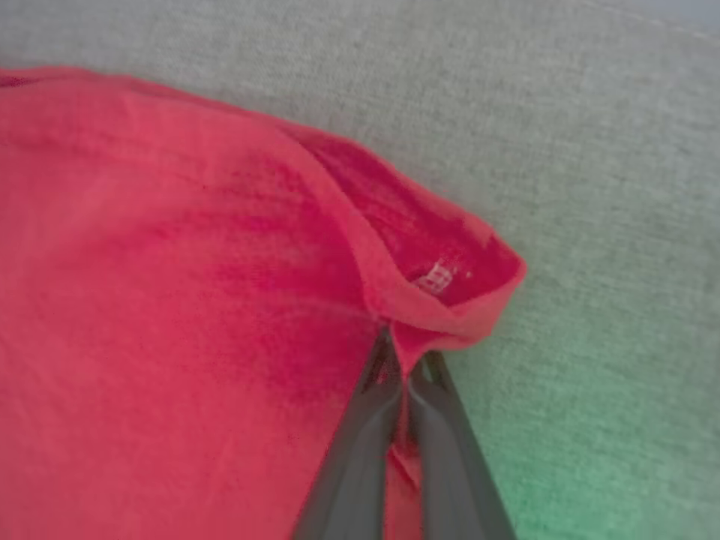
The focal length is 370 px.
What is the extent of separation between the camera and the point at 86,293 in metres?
0.137

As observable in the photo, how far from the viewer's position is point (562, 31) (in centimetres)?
10.5

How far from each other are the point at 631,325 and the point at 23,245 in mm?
196

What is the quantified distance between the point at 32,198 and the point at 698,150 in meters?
0.208

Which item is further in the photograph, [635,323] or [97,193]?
[97,193]

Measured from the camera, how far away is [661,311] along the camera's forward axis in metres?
0.097

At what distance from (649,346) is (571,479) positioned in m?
0.043

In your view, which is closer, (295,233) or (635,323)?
(635,323)

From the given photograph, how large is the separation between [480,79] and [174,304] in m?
0.125

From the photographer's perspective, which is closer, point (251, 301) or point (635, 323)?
point (635, 323)

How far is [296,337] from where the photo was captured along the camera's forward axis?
0.123 m

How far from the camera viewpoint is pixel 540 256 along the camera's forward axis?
104 mm

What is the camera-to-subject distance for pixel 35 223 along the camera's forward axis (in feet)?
0.431

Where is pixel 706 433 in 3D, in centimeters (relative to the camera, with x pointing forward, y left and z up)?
(9.3, -9.6, -4.6)

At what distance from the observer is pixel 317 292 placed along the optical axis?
0.123m

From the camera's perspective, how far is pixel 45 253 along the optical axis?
0.134 m

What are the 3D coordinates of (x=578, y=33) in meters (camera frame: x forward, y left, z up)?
(0.104, -0.066, 0.072)

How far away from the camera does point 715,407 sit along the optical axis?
0.304 ft

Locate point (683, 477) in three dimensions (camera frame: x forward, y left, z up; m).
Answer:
(0.091, -0.088, -0.057)

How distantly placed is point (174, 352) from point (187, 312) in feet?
0.047

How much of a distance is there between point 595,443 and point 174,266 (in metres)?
0.145
